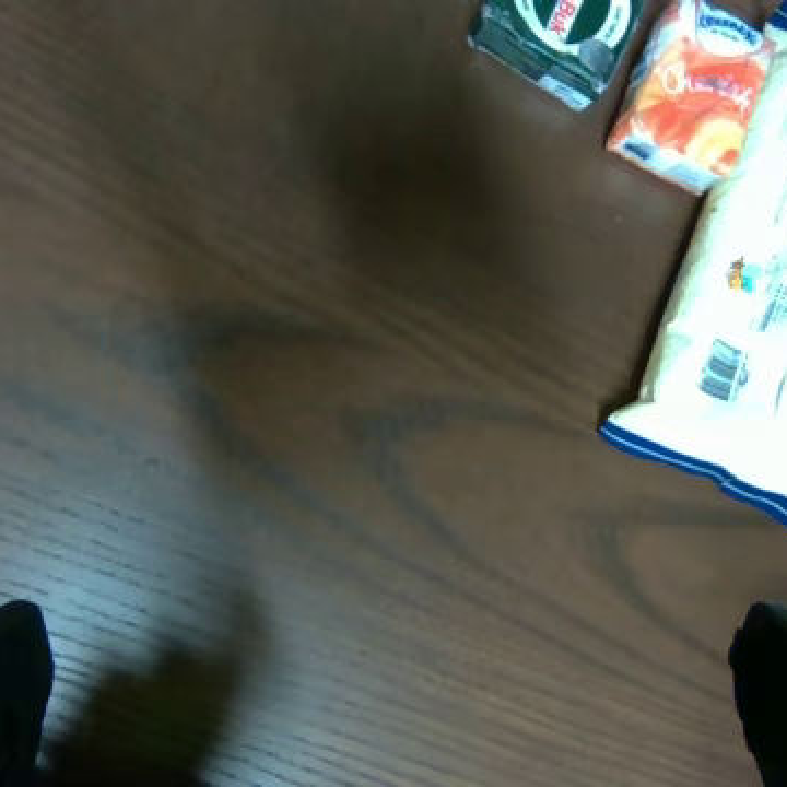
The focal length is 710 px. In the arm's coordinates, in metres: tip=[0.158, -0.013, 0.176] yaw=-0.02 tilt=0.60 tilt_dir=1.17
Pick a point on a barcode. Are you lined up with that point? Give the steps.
Barcode: pixel (722, 368)
Spot straight below the gripper: (261, 524)
Offset right in the image ≈ 0.186 m
Offset up in the image ≈ 0.065 m
Image right, in the arm's axes = (cos(yaw), sin(yaw)) = (cos(-0.02), sin(-0.02)) = (1.000, -0.020)
Image up, in the arm's axes = (-sin(yaw), cos(yaw)) = (0.020, 1.000)
Move = offset right × image right + offset up × image up = 0.186 × (1.000, -0.020) + 0.065 × (0.020, 1.000) = (0.187, 0.061) m
New position = tip + move = (0.158, -0.013) + (0.187, 0.061) = (0.345, 0.048) m
Distance to move = √(0.187² + 0.061²) = 0.197 m
Lined up (within 0.02 m)? 0.197 ≥ 0.02, so no
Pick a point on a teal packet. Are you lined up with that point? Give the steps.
Teal packet: pixel (558, 40)
Spot straight below the gripper: (261, 524)
Offset right in the image ≈ 0.112 m
Offset up in the image ≈ 0.197 m
Image right, in the arm's axes = (cos(yaw), sin(yaw)) = (cos(-0.02), sin(-0.02)) = (1.000, -0.020)
Image up, in the arm's axes = (-sin(yaw), cos(yaw)) = (0.020, 1.000)
Move = offset right × image right + offset up × image up = 0.112 × (1.000, -0.020) + 0.197 × (0.020, 1.000) = (0.116, 0.195) m
New position = tip + move = (0.158, -0.013) + (0.116, 0.195) = (0.274, 0.182) m
Distance to move = √(0.116² + 0.195²) = 0.227 m
Lined up (within 0.02 m)? 0.227 ≥ 0.02, so no
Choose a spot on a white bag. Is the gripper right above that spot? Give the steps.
White bag: pixel (781, 407)
Spot straight below the gripper: (261, 524)
Offset right in the image ≈ 0.208 m
Offset up in the image ≈ 0.048 m
Image right, in the arm's axes = (cos(yaw), sin(yaw)) = (cos(-0.02), sin(-0.02)) = (1.000, -0.020)
Image up, in the arm's axes = (-sin(yaw), cos(yaw)) = (0.020, 1.000)
Move = offset right × image right + offset up × image up = 0.208 × (1.000, -0.020) + 0.048 × (0.020, 1.000) = (0.209, 0.044) m
New position = tip + move = (0.158, -0.013) + (0.209, 0.044) = (0.367, 0.031) m
Distance to move = √(0.209² + 0.044²) = 0.214 m
Lined up (within 0.02 m)? 0.214 ≥ 0.02, so no
